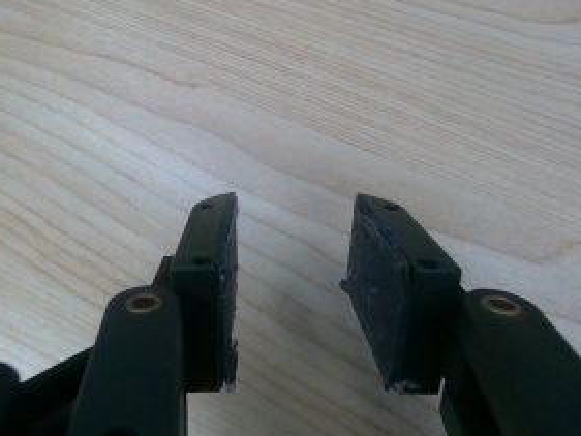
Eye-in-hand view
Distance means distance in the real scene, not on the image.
How far is the spot at (x=544, y=153) located from the spot at (x=265, y=176)?
Answer: 3.6 in
Tell me how far into the scene the spot at (x=402, y=370) sits, measured from the camera.
Answer: 3.2 in
The spot at (x=544, y=153) — depth?
Answer: 6.1 in
